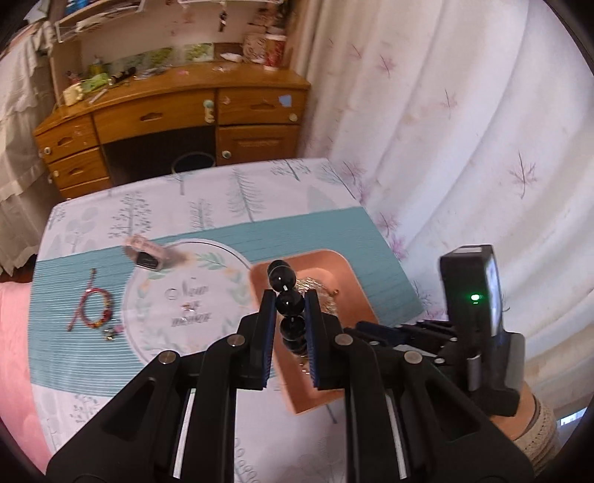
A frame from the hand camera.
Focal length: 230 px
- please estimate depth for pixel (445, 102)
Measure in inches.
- About 12.2 inches.
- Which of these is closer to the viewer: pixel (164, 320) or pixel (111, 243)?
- Pixel (164, 320).
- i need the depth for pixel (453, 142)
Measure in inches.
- About 12.7 inches.
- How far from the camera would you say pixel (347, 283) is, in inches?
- About 11.6 inches.
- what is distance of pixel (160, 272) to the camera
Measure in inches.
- About 11.0 inches.
